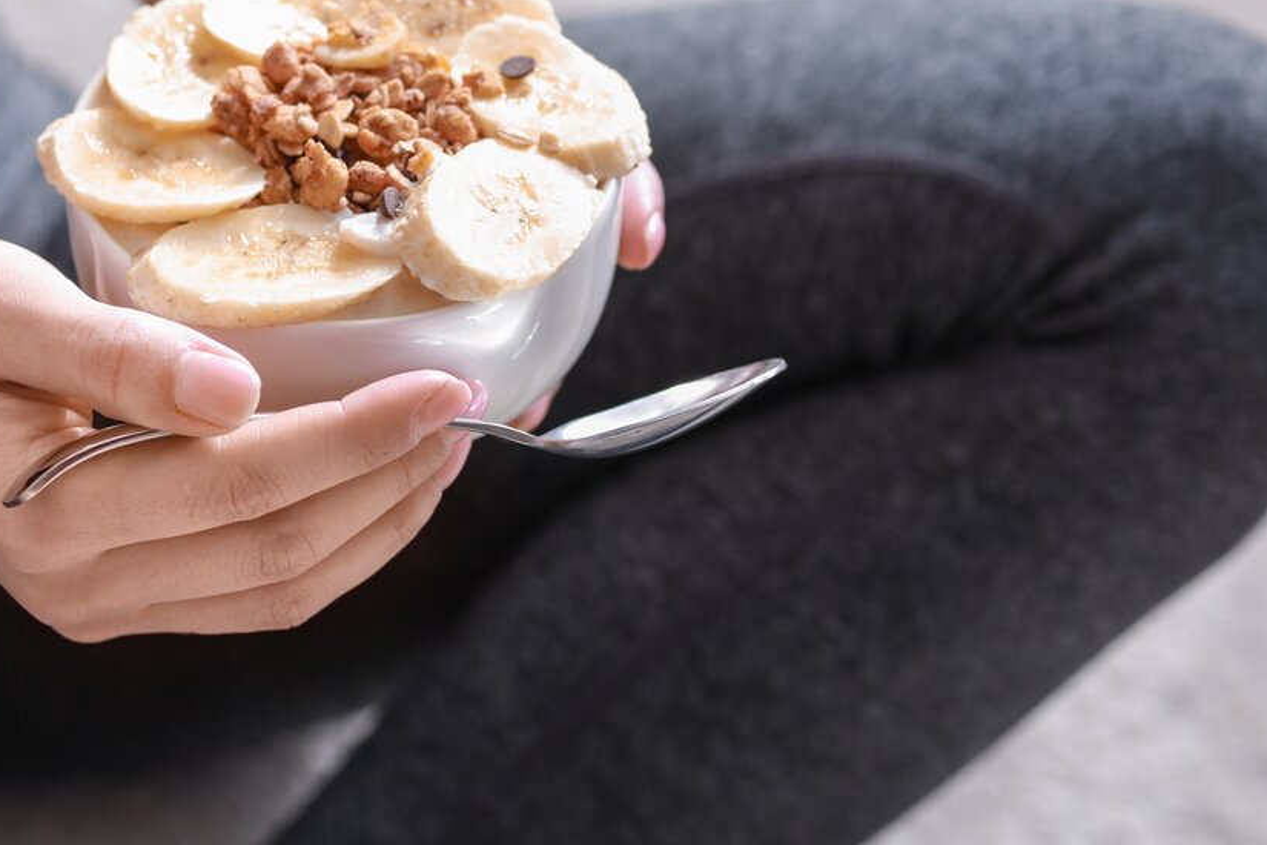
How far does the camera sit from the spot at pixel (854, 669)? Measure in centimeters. 66.6 cm
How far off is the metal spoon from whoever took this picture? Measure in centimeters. 55.5 cm
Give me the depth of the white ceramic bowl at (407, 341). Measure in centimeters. 52.3 cm
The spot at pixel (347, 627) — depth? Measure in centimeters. 71.6 cm
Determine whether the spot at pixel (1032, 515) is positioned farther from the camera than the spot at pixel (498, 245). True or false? true
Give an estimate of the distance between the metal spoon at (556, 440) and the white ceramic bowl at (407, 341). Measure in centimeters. 4.9 cm
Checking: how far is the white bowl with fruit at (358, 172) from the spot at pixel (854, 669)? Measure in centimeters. 21.1 cm
